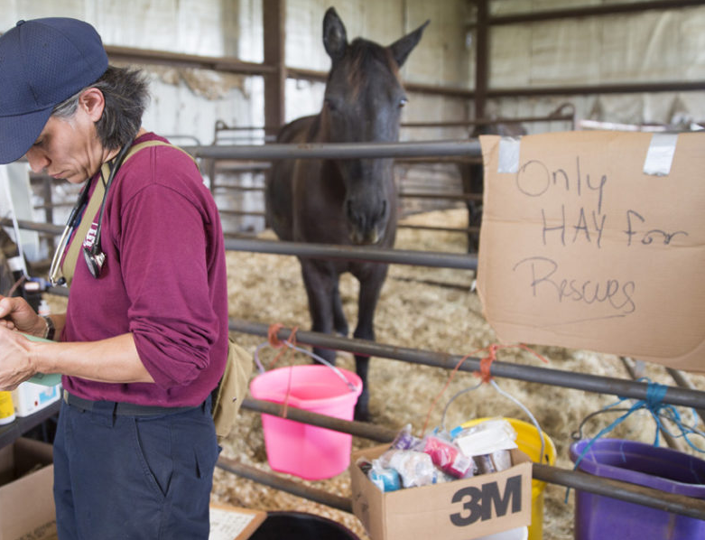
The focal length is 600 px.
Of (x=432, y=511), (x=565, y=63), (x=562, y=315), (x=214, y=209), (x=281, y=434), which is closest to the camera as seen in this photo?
(x=214, y=209)

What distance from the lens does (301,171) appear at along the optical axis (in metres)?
3.37

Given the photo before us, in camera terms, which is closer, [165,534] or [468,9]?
[165,534]

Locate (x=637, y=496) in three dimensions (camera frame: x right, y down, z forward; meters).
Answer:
(0.71, 0.57, 1.55)

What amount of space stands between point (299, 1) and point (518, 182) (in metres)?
8.58

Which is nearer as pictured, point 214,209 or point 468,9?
point 214,209

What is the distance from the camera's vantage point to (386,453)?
148cm

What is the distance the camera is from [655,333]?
153 centimetres

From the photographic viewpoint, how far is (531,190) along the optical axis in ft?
5.31

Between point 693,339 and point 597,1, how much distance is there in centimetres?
1148

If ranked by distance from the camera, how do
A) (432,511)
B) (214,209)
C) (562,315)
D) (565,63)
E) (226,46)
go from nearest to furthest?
(214,209)
(432,511)
(562,315)
(226,46)
(565,63)

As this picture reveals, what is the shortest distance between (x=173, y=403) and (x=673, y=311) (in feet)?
3.88

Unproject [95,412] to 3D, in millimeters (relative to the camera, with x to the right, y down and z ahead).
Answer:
(-491, 271, 1115)

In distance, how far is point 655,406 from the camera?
1.55 meters

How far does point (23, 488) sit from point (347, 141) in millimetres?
1888

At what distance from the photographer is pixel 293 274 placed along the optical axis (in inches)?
239

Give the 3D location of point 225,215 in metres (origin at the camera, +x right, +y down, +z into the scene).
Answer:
(-1.82, -0.78, 8.56)

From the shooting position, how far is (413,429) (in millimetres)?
3153

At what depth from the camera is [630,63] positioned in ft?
35.9

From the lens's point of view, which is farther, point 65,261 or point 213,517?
point 213,517

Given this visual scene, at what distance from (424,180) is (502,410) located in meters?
9.86

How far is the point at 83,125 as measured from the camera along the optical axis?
41.1 inches

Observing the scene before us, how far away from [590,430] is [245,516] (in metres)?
2.00
